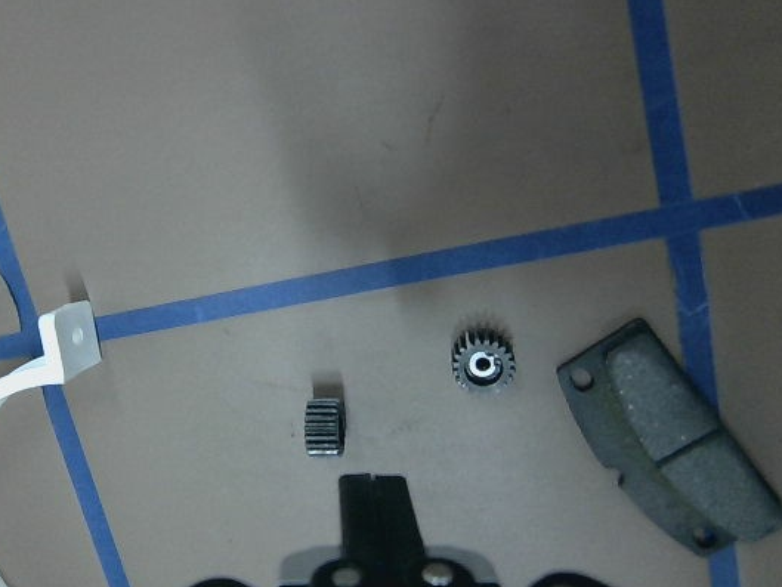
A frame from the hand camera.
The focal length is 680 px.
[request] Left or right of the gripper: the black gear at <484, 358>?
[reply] Right
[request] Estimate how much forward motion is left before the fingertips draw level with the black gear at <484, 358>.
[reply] 9.7 cm
